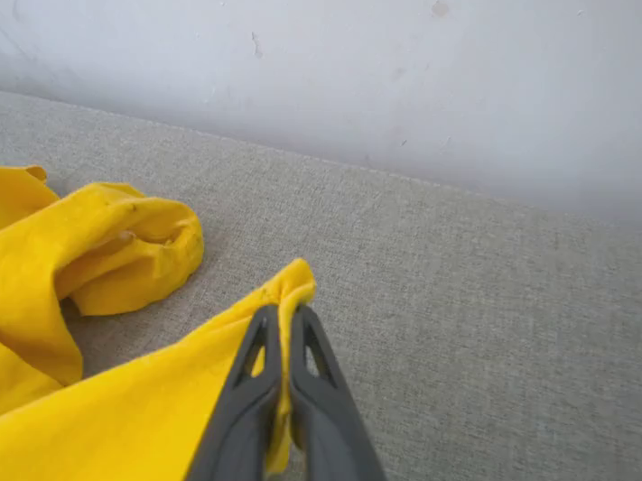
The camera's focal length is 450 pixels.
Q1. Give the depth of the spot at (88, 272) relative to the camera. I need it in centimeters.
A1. 18.2 cm

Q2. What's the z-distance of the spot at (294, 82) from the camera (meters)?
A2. 0.350 m

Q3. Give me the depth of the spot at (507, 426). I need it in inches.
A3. 7.2 in

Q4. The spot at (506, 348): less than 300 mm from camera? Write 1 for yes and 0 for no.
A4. 1

